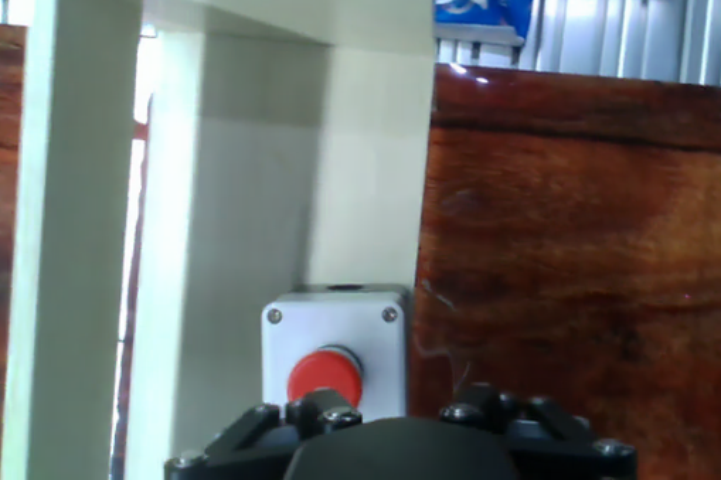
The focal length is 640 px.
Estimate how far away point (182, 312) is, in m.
0.388
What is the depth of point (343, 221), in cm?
38.1
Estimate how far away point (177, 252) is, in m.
0.386
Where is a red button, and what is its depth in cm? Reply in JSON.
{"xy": [325, 368], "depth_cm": 28.8}
